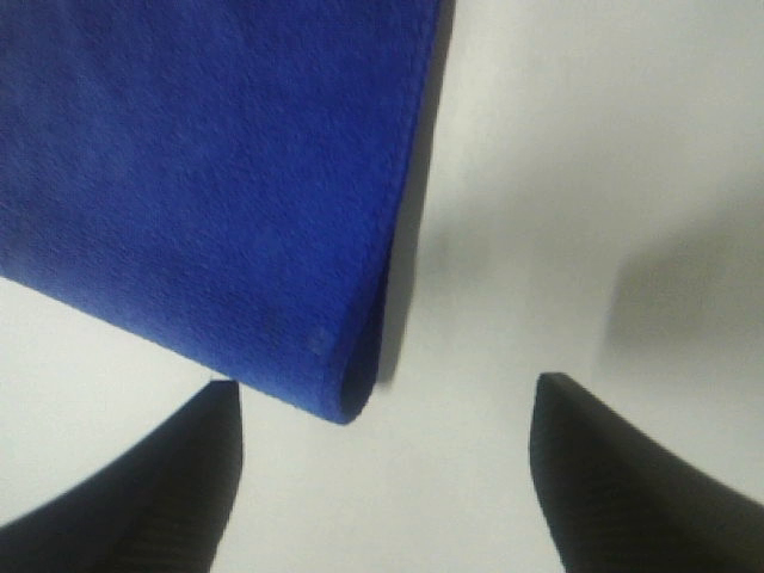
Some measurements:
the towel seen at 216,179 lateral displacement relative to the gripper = 5cm to the left
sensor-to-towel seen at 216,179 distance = 18cm
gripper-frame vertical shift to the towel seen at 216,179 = 3cm up
